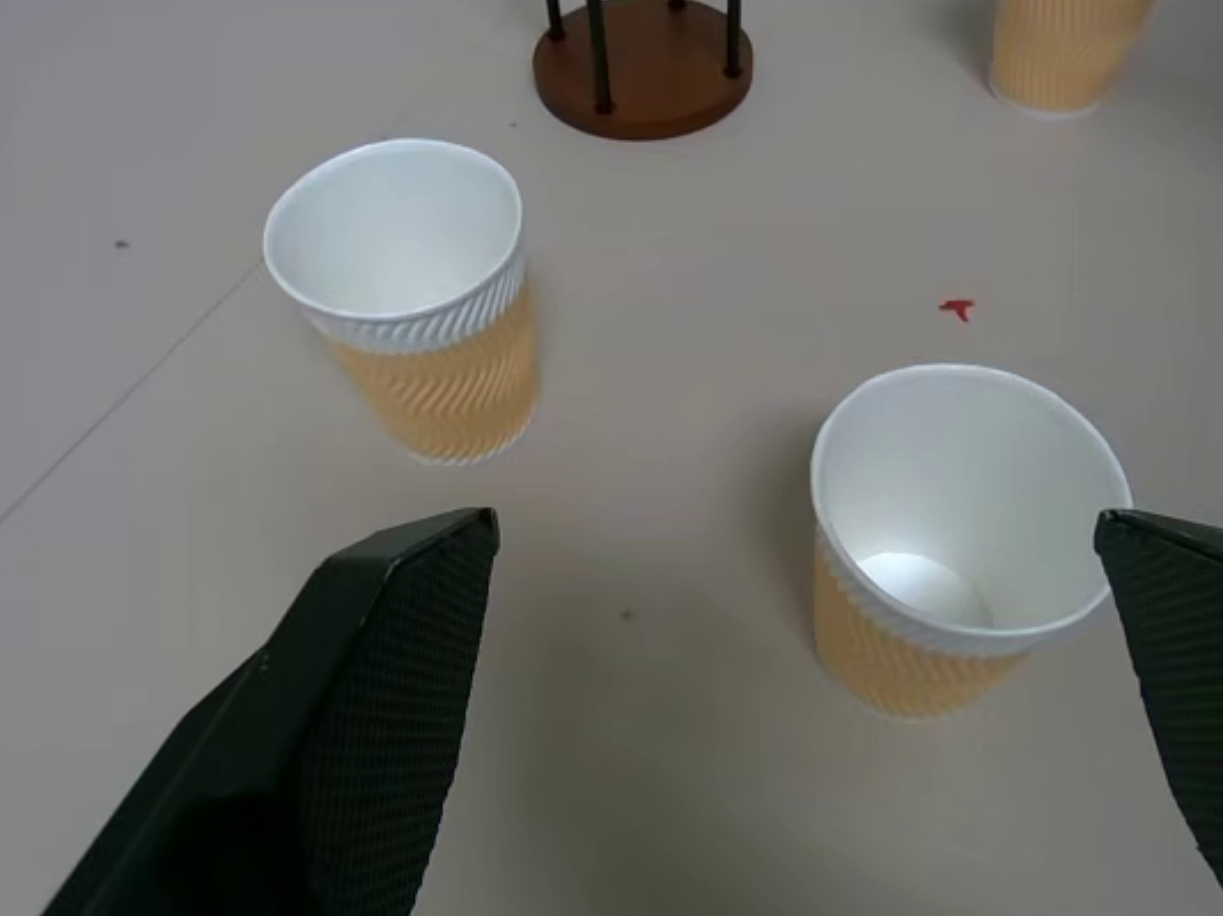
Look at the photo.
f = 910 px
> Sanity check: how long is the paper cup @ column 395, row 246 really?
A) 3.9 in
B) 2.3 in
A
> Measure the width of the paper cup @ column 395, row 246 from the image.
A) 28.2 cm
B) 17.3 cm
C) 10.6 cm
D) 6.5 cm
D
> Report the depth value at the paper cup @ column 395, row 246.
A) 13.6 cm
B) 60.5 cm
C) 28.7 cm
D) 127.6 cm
C
